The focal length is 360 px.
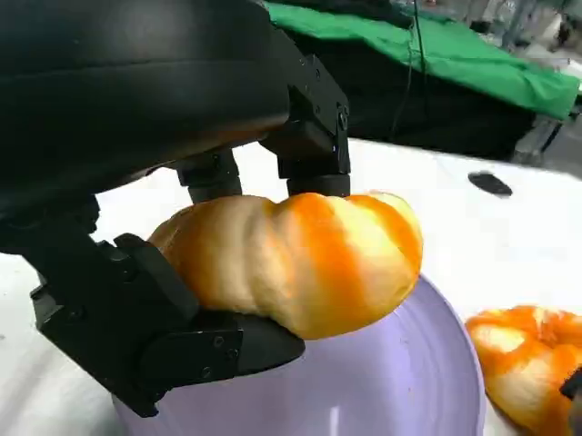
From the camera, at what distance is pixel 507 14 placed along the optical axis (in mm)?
1174

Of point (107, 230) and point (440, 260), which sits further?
point (440, 260)

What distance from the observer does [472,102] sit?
27.11 inches

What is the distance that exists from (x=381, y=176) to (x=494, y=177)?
0.183 m

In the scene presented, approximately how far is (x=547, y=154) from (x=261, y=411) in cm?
80.6

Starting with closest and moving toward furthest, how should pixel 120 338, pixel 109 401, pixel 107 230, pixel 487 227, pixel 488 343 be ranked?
pixel 120 338, pixel 109 401, pixel 488 343, pixel 107 230, pixel 487 227

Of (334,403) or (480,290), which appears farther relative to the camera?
(480,290)

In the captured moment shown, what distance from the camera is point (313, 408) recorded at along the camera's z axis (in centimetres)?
18.6

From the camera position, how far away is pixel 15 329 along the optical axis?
194mm

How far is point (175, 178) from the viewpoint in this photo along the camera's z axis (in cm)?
34.4

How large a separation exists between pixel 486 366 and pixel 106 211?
0.290 meters

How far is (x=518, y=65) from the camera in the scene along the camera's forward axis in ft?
2.291

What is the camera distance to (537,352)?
0.650 feet

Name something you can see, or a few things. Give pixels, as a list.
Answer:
- bread (300, 258)

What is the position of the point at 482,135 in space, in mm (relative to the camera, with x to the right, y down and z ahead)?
(377, -170, 719)

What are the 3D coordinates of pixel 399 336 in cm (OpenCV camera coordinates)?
(6.7, 7.6, 23.0)

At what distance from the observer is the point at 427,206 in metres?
0.392

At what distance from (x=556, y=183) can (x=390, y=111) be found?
1.036ft
